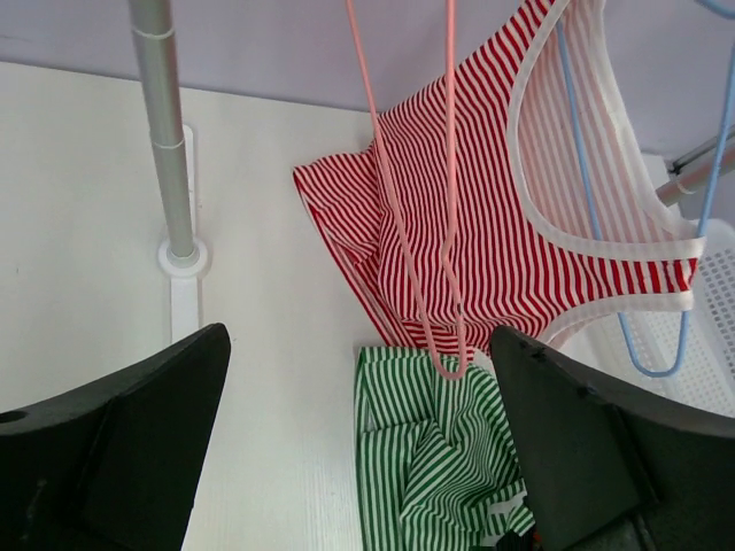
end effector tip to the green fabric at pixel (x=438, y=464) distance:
41.8 centimetres
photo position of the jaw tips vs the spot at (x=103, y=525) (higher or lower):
higher
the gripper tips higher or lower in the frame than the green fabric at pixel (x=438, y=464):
higher
